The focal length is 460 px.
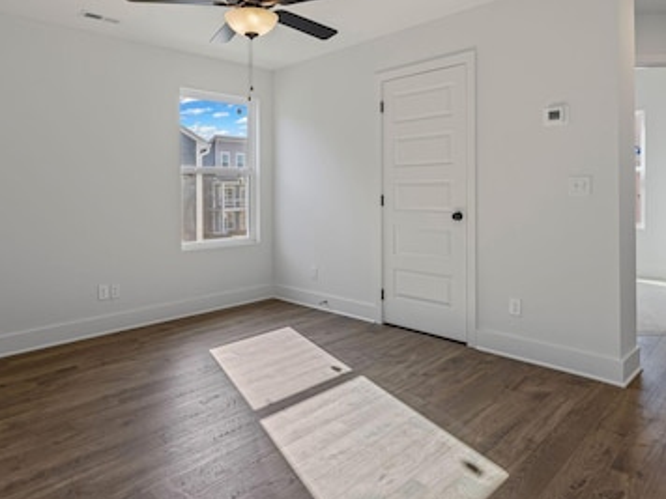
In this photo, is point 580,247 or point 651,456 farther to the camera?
point 580,247

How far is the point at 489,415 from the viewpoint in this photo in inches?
107

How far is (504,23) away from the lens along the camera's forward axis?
3.27 meters

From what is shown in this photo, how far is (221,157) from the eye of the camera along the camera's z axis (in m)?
4.87

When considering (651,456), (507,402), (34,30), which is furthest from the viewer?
(34,30)

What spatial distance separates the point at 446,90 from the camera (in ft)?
12.1

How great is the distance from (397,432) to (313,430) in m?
0.43

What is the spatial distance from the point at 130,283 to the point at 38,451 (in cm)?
205

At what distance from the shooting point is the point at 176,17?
342cm

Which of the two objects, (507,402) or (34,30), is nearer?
(507,402)

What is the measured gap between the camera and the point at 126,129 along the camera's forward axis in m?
4.03

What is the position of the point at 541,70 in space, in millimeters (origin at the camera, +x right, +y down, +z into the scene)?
(1455, -1274, 3160)

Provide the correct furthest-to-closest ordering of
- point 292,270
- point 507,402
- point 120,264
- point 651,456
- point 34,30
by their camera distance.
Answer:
point 292,270, point 120,264, point 34,30, point 507,402, point 651,456

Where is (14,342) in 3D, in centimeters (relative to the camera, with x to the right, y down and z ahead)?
(-247, 70, 359)

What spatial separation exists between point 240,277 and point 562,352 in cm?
314

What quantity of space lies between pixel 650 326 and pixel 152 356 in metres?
4.27

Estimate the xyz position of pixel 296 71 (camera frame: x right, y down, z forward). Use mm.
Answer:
(-408, -1971, 4847)

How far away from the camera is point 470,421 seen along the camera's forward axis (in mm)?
2664

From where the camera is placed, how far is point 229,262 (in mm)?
4970

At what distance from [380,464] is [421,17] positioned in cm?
323

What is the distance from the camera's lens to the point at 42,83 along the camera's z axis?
3.51m

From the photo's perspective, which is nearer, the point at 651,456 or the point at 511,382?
the point at 651,456

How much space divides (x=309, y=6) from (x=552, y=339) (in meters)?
2.98
